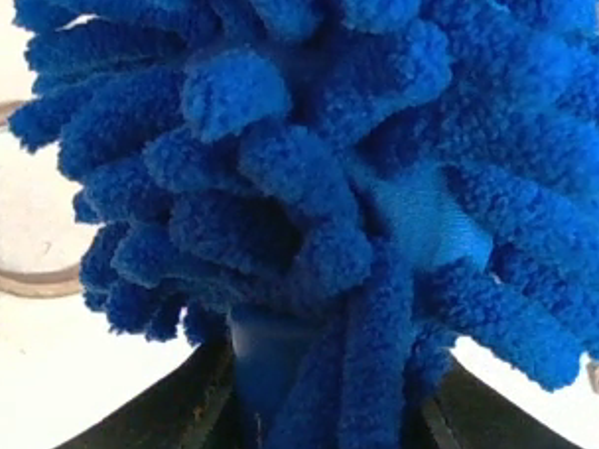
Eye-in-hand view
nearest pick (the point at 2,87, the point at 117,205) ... point at 117,205
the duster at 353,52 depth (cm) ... 8.4
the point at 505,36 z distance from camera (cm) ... 8.0
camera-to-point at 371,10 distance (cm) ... 7.8
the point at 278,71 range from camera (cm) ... 8.5
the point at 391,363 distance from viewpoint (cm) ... 9.2
